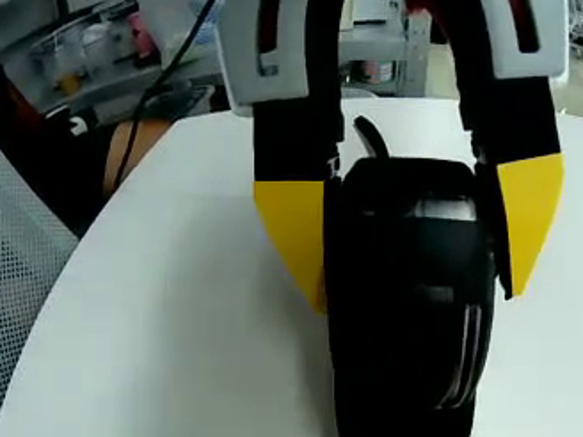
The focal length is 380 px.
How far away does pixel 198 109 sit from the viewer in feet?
4.404

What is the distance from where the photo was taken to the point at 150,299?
7.86 inches

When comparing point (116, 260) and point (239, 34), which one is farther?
point (116, 260)

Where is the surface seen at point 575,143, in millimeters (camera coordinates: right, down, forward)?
(249, -84, 269)

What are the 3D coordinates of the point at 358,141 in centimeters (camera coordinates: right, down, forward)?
(5.1, -6.3, 29.9)

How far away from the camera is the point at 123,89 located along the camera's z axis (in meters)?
0.905

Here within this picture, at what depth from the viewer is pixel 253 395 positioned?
0.144 meters

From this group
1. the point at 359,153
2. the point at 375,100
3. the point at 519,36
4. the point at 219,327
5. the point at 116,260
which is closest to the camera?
the point at 519,36

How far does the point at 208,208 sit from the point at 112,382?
0.130 metres

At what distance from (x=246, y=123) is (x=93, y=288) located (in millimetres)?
210

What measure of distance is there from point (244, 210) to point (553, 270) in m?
0.190

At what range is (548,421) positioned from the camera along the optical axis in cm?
10.4

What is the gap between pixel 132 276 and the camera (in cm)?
21.8

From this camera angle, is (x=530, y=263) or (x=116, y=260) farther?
(x=116, y=260)

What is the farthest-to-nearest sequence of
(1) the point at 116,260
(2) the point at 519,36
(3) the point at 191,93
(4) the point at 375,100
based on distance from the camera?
(3) the point at 191,93
(4) the point at 375,100
(1) the point at 116,260
(2) the point at 519,36

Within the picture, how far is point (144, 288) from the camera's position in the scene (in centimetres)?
20.7

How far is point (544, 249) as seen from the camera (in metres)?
0.175

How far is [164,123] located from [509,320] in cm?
97.2

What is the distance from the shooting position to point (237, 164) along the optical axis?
0.975 ft

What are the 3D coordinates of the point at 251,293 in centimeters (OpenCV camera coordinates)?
(-2.1, 3.7, 18.8)

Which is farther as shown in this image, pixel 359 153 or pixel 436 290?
pixel 359 153

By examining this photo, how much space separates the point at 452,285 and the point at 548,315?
4.31 inches

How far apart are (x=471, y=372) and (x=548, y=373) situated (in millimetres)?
81
